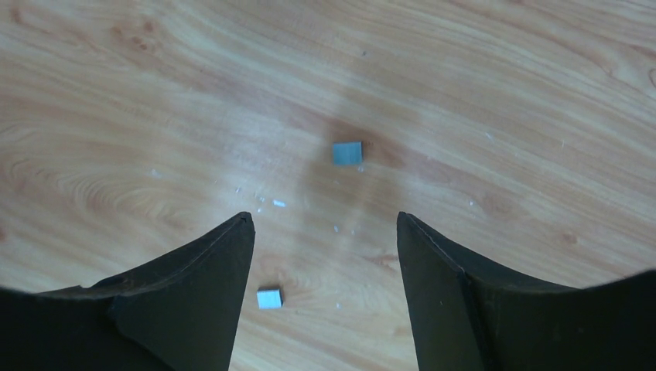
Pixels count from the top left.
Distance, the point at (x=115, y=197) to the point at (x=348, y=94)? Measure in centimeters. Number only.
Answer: 16
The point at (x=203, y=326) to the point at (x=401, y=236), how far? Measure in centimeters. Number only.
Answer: 8
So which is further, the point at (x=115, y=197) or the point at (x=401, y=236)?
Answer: point at (x=115, y=197)
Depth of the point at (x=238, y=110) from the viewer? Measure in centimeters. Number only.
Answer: 19
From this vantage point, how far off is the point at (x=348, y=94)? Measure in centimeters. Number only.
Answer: 19
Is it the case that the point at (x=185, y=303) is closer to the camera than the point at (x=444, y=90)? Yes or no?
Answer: yes
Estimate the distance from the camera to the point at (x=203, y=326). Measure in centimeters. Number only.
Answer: 9
